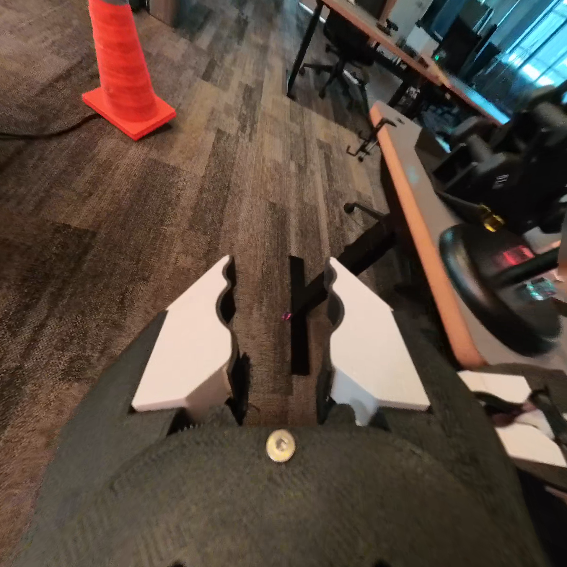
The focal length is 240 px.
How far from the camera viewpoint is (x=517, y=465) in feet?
0.58

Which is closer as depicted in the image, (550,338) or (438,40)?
(550,338)

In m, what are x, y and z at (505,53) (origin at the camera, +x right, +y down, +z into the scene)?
(4.423, -4.594, 4.748)

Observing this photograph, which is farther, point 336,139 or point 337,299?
point 336,139

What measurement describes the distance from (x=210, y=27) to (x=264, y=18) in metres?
1.36

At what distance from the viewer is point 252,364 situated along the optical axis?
874 millimetres

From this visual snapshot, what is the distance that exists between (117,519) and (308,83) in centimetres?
334.2

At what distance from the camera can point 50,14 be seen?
1.33 meters

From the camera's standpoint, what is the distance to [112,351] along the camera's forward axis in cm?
71.8

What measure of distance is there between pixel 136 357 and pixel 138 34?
2486mm

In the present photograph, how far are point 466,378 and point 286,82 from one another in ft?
9.58

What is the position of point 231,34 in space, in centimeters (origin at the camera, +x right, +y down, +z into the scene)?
(-49.9, -241.2, 230.6)

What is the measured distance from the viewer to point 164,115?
1.21 m

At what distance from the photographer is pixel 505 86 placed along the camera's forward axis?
4.64m

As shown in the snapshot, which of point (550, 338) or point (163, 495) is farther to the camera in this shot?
point (550, 338)

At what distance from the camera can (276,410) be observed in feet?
2.74

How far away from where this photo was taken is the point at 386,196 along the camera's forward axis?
1.972 ft

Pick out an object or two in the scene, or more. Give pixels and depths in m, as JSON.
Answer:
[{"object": "table", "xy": [408, 196], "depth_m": 0.483}, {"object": "orange cone", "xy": [122, 70], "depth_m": 0.980}]
